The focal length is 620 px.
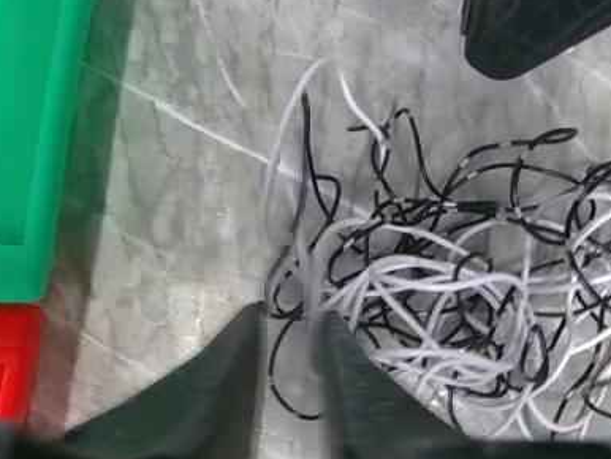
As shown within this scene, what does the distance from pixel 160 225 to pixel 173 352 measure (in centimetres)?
4.1

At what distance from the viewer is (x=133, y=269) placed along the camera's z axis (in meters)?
0.198

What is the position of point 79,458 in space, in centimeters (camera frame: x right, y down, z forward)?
(-1.5, 1.5, 4.0)

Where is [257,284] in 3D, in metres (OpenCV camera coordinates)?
(-0.015, 0.017, 0.197)

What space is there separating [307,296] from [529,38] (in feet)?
0.366

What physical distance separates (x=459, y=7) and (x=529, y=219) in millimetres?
70

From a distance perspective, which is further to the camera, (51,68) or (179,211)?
(179,211)

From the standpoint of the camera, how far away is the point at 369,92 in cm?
19.5

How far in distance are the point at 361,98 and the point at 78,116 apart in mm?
89

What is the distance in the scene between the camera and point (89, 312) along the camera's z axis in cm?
19.8

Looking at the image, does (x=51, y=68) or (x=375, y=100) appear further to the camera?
(x=375, y=100)

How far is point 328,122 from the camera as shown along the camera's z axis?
0.196 meters

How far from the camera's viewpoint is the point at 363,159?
19.6 centimetres

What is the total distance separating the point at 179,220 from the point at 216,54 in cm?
5.3

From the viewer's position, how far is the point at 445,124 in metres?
0.195

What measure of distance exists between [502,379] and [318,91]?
0.349ft

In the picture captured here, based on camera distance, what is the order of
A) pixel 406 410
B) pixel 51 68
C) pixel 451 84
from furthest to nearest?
pixel 451 84, pixel 51 68, pixel 406 410

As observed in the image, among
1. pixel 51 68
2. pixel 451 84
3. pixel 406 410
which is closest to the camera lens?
pixel 406 410

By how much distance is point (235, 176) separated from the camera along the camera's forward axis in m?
0.197

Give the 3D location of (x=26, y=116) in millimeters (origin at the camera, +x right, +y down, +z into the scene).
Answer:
(-72, -29, 160)

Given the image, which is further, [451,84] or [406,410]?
[451,84]

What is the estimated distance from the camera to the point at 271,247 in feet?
0.646

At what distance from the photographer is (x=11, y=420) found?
0.551 feet
